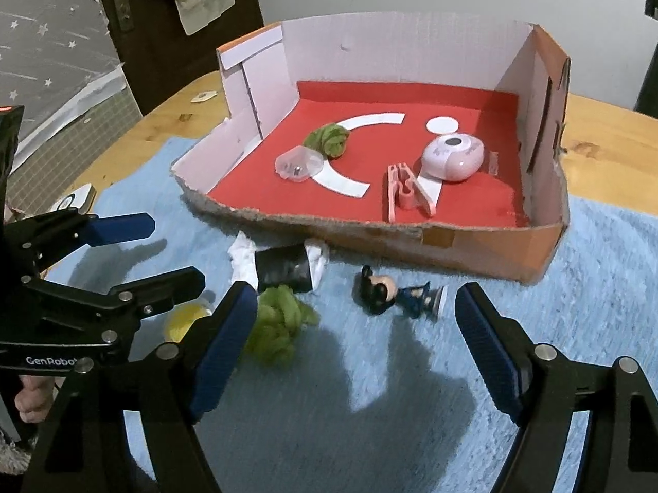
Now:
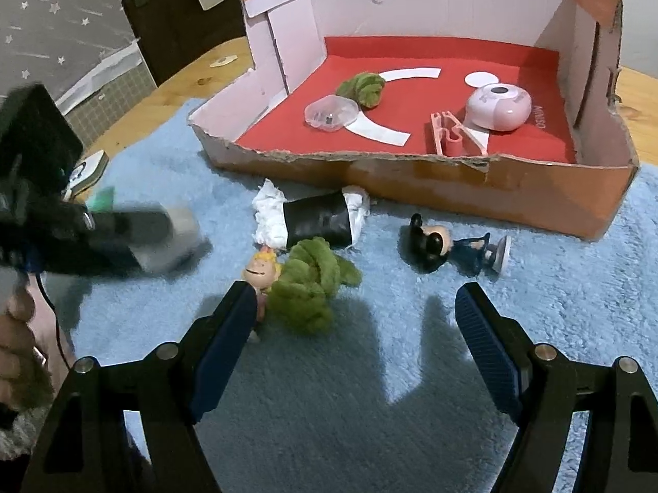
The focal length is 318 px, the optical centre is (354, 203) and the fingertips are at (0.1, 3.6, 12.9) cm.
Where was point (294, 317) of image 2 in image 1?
[263, 352]
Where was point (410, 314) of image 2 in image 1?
[360, 349]
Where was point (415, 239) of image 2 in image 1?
[365, 287]
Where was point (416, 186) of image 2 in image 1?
[369, 240]
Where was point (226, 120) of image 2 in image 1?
[204, 169]
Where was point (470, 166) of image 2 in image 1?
[406, 232]
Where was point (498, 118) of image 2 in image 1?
[449, 170]
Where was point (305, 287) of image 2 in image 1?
[272, 328]
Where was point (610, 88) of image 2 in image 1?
[556, 141]
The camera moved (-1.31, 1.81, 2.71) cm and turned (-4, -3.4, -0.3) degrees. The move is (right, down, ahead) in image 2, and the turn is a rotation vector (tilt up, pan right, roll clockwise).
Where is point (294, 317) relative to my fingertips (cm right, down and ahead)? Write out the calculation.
Same point in image 1: (263, 352)
Lens distortion: too large to triangulate
Depth ~ 12.9 cm
Right of the camera ~ -2.6 cm
Down from the camera ~ 4.9 cm
From the fingertips = (right, down, depth) - fingertips = (-2.6, 4.9, 12.9) - (0.1, 3.6, 12.9) = (-2.7, 1.3, 0.0) cm
Would closing now pinch that exact spot? maybe
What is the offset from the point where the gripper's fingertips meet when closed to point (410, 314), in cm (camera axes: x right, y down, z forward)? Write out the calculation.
Same point in image 1: (360, 349)
Lens distortion: too large to triangulate
Depth ~ 13.8 cm
Right of the camera ~ 2.6 cm
Down from the camera ~ 5.1 cm
From the fingertips = (right, down, depth) - fingertips = (2.6, 5.1, 13.8) - (0.1, 3.6, 12.9) = (2.5, 1.5, 0.9) cm
Would closing now pinch that exact spot? maybe
